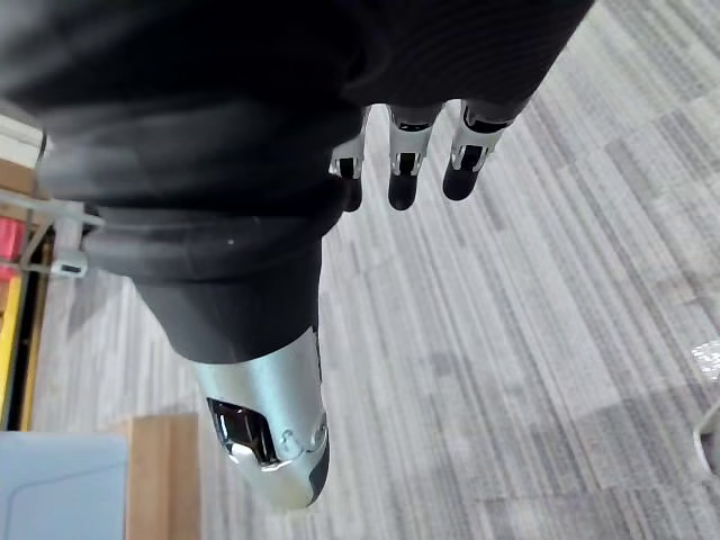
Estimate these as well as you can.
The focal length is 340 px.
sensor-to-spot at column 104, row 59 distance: 0.037 meters
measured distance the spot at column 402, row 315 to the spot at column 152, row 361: 1.138 meters
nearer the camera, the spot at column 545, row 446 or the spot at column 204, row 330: the spot at column 204, row 330
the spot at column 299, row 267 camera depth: 0.068 meters
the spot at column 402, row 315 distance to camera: 0.710 meters
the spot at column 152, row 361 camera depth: 1.360 meters
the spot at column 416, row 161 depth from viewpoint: 0.163 meters
